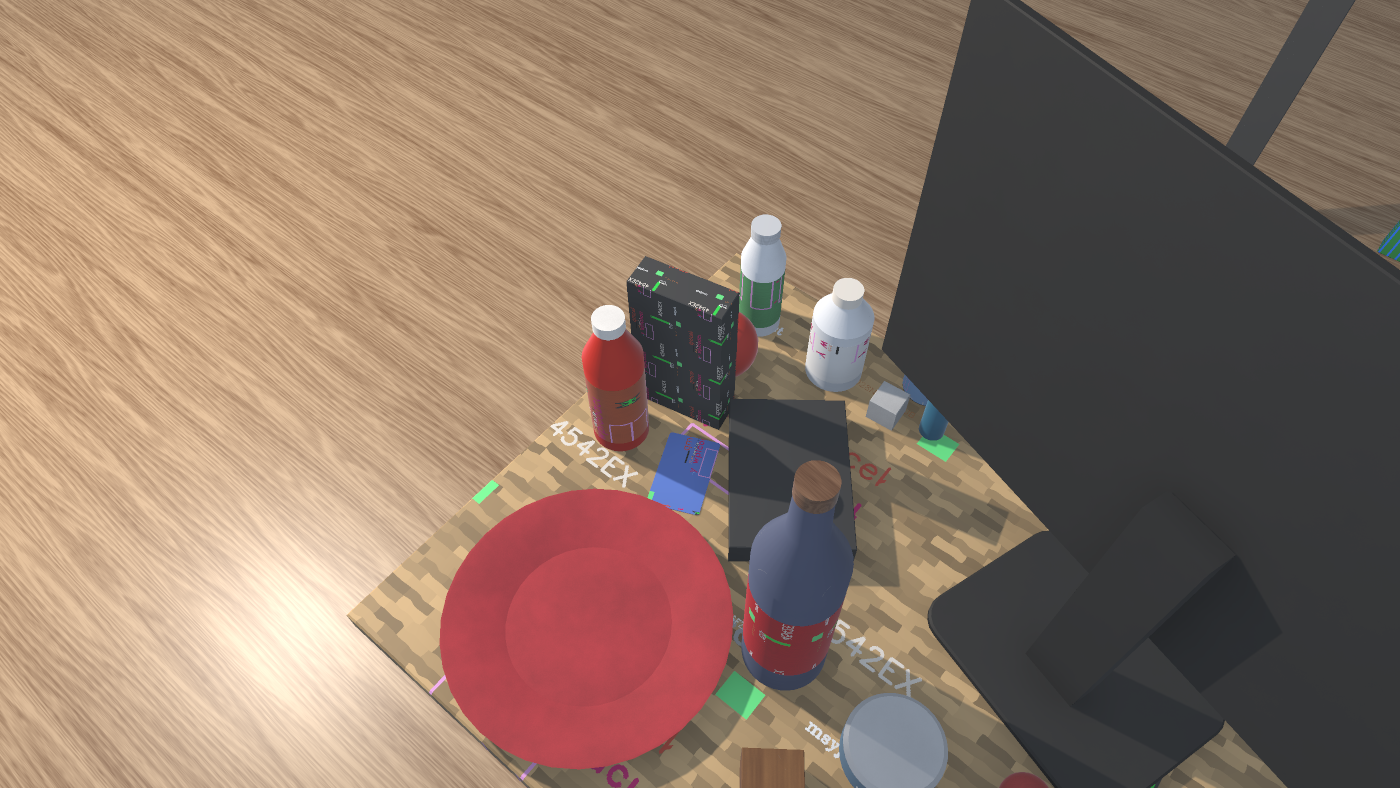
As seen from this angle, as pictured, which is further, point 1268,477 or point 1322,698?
point 1322,698

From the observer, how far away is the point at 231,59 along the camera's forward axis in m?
2.455

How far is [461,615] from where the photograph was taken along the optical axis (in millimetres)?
853

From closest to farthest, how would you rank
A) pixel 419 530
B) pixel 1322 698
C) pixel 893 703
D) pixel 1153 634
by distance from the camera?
pixel 1322 698, pixel 1153 634, pixel 893 703, pixel 419 530

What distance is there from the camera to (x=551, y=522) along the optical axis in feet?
2.982

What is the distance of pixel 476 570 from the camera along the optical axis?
2.879ft

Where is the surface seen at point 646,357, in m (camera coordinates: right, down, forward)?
(-0.053, -0.036, 0.944)

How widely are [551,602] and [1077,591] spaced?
45.1 cm

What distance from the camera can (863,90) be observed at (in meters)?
2.383

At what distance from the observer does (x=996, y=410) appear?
75.8cm

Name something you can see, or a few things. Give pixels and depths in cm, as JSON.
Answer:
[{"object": "bottle", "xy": [797, 584], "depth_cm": 66.7}]

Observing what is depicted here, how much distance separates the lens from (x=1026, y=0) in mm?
2606

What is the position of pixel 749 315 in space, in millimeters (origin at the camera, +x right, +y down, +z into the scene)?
(54, -85, 1031)

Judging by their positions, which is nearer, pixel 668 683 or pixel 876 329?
pixel 668 683

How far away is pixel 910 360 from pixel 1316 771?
1.358 feet

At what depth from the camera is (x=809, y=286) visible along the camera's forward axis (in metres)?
2.009

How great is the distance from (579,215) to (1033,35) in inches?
65.04

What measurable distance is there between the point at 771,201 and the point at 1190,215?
5.501ft
